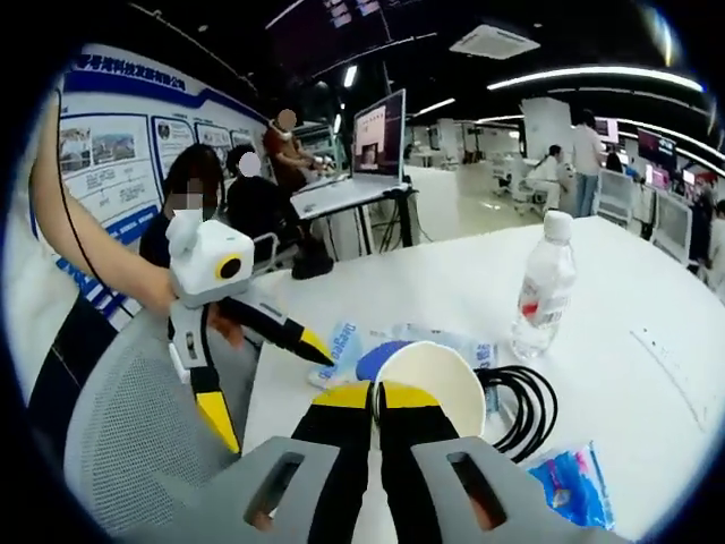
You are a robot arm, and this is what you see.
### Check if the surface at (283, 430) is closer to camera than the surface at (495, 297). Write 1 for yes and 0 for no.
1

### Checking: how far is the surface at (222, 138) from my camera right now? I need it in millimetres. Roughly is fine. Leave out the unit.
2290

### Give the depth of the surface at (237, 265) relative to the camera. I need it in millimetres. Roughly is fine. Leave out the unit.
183

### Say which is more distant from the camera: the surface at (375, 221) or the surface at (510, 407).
surface at (375, 221)

